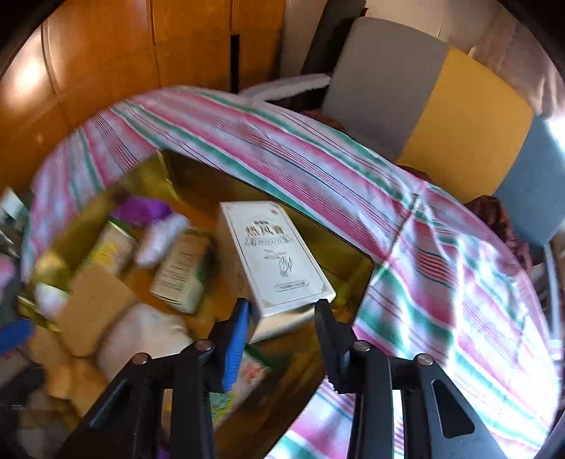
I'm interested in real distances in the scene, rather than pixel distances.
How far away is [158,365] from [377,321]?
183 millimetres

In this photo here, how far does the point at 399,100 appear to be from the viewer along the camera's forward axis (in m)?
0.549

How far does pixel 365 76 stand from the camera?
572mm

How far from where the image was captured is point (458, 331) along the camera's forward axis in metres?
0.169

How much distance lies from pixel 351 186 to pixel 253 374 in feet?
0.810

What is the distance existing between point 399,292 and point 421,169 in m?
0.672

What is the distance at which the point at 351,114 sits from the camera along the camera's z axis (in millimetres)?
701

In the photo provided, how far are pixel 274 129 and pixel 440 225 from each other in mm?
307

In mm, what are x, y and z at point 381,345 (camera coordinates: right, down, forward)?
(91, 90, 168)

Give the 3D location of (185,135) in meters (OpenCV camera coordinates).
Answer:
(-0.171, -0.199, 0.322)

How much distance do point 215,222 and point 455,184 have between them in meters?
0.794

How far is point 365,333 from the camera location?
17.7 cm

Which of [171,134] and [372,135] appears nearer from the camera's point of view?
[171,134]

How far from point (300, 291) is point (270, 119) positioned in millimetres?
343

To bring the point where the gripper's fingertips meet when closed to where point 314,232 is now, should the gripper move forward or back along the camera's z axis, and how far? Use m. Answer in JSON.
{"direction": "forward", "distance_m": 0.048}

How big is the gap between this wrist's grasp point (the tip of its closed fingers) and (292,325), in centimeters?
2.5

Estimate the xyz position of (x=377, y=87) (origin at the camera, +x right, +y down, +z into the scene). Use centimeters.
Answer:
(34.8, -57.5, 57.1)

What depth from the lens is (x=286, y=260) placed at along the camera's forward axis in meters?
0.136

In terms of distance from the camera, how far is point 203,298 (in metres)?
0.180

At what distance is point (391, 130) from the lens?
638 millimetres

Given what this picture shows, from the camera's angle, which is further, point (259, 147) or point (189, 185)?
point (259, 147)

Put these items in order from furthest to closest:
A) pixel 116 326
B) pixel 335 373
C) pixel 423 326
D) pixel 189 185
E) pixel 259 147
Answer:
pixel 259 147 > pixel 189 185 > pixel 423 326 > pixel 116 326 > pixel 335 373

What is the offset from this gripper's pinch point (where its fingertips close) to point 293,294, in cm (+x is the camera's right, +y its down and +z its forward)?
(0.6, -1.0, -0.9)

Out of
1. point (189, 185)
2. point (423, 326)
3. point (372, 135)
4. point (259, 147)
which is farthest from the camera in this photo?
point (372, 135)

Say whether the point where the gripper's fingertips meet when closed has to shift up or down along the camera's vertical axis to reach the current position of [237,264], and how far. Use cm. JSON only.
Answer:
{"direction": "up", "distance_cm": 2.5}

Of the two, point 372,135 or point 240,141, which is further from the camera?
point 372,135

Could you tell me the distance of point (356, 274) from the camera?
169 mm
